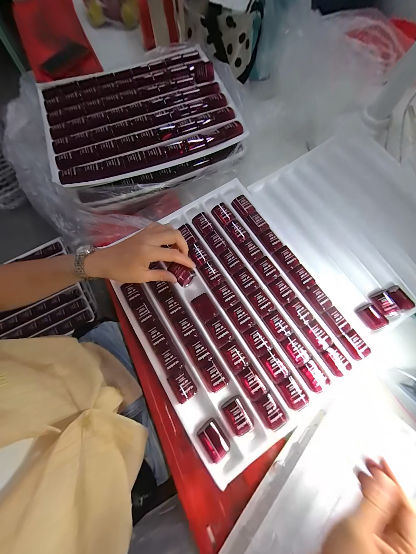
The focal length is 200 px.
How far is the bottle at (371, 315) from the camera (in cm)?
36.8
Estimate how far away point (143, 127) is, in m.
0.413
